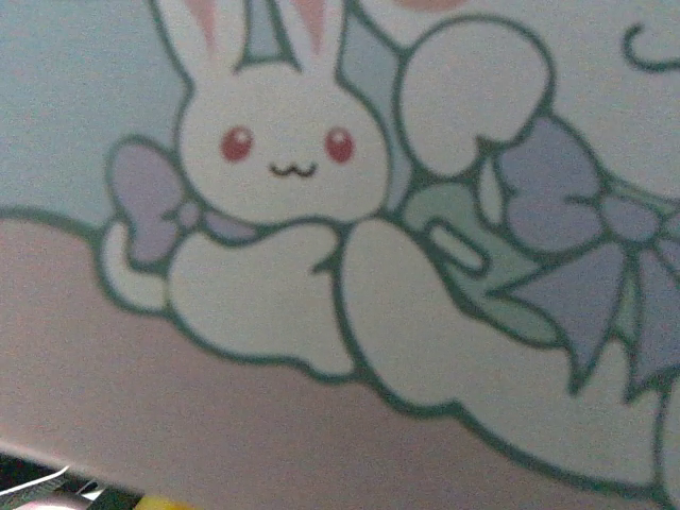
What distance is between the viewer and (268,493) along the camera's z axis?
0.177 feet

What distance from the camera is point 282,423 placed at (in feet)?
0.171

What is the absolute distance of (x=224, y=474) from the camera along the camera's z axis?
54 millimetres

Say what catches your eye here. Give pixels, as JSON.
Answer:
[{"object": "cartoon lid", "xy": [340, 213]}]

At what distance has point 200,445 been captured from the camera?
0.053m

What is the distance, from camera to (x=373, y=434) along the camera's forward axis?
2.08 inches

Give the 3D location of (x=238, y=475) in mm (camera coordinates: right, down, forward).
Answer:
(-14, 29, 54)

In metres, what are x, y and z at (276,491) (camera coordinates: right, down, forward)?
(-0.009, 0.031, 0.054)

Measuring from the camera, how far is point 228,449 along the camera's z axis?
0.174 ft

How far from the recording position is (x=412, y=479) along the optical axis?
0.175ft

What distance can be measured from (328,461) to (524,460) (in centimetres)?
2.5

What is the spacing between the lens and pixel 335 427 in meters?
0.053
